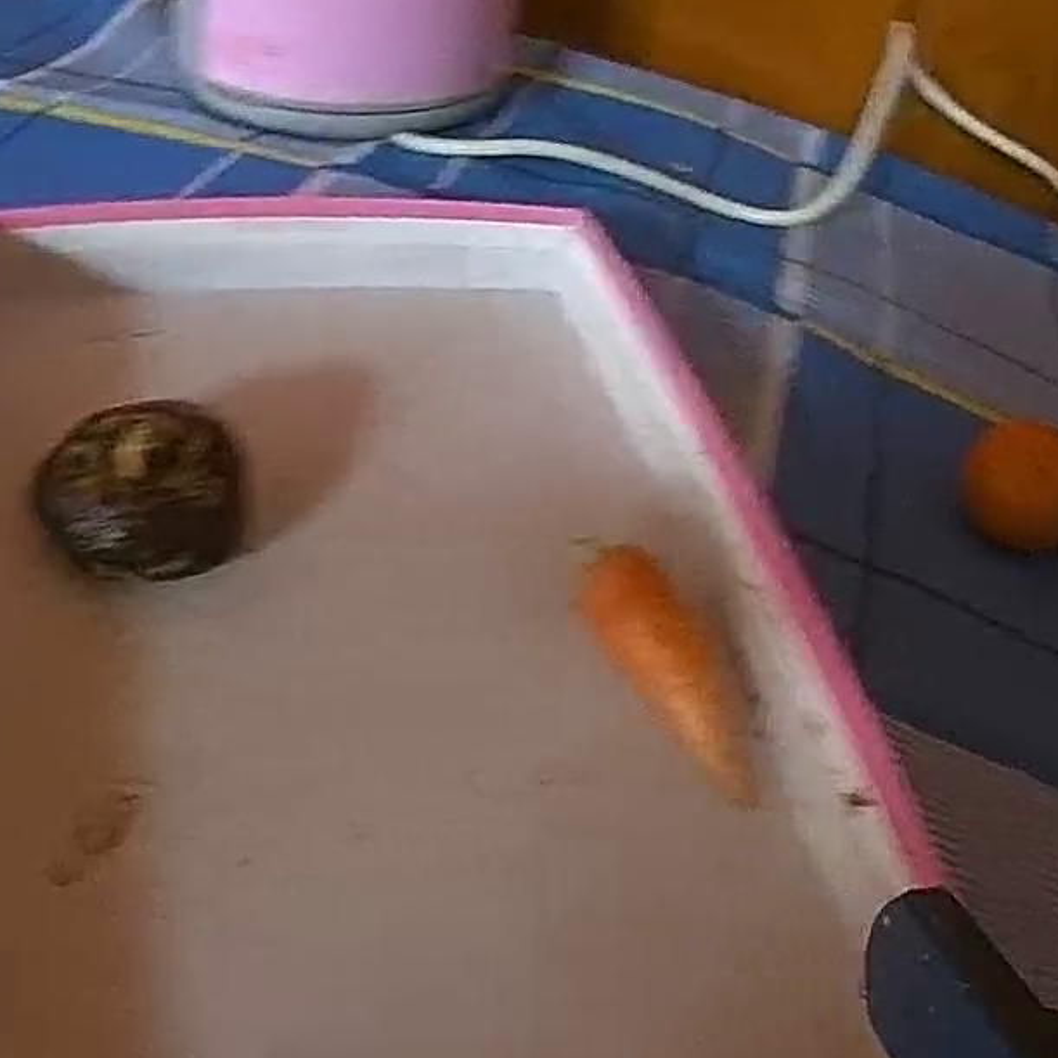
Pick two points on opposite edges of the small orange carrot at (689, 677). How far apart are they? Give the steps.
Actual size ≈ 5.4 cm
Opposite edges: (590, 560), (753, 753)
Size in the image = √((753 − 590)² + (753 − 560)²) = 253 px
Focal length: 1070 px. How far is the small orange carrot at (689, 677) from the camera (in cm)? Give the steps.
Depth = focal length × actual size ÷ size in the image = 1070 × 5.4 ÷ 253 = 22.8 cm
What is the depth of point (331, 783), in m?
0.20
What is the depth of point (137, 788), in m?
0.19
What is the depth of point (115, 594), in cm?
22.3
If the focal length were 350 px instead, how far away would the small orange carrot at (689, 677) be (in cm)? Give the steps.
Depth = focal length × actual size ÷ size in the image = 350 × 5.4 ÷ 253 = 7.5 cm
